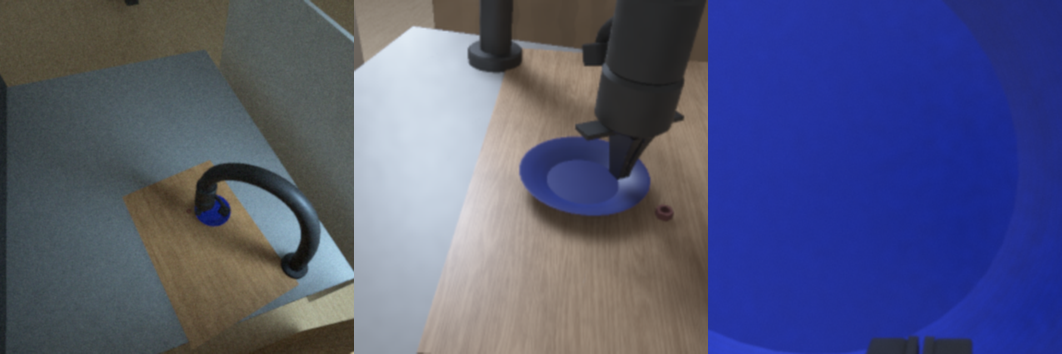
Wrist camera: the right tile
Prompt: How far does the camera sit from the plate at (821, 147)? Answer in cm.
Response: About 12.0 centimeters.

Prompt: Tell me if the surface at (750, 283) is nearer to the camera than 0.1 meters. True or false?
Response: False.

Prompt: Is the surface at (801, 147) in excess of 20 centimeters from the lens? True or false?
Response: False.

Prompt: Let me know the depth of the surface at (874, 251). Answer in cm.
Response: About 12.6 centimeters.

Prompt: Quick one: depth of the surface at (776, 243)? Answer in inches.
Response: About 5.1 inches.

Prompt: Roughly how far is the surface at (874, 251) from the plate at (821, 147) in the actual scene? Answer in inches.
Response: About 0.9 inches.

